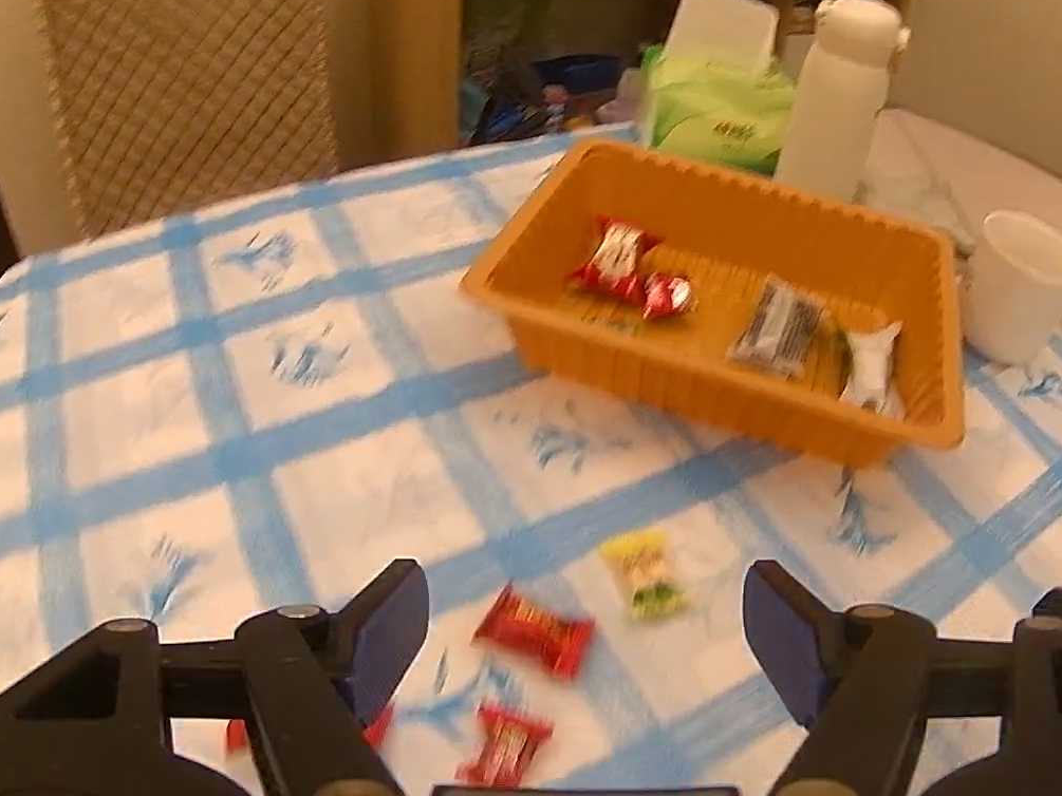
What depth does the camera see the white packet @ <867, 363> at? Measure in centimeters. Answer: Maybe 45.6 centimeters.
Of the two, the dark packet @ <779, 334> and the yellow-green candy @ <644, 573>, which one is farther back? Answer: The dark packet, I'd say.
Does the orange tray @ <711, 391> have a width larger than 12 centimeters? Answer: yes
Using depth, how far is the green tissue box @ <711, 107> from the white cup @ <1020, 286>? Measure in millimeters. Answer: 292 millimeters or so.
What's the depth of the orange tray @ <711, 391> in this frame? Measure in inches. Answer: The camera is 16.1 inches from the orange tray @ <711, 391>.
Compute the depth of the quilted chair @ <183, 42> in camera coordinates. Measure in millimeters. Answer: Estimated at 939 millimeters.
